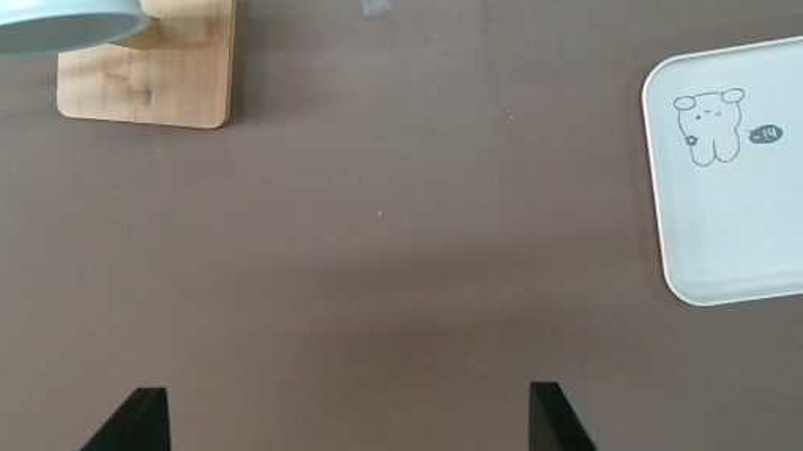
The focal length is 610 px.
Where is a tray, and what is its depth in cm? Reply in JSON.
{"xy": [770, 133], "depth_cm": 52.4}
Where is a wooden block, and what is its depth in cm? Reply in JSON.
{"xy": [174, 82], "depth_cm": 55.5}
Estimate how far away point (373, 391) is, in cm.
56.8
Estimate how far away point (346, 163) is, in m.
0.555
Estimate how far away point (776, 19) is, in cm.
51.9
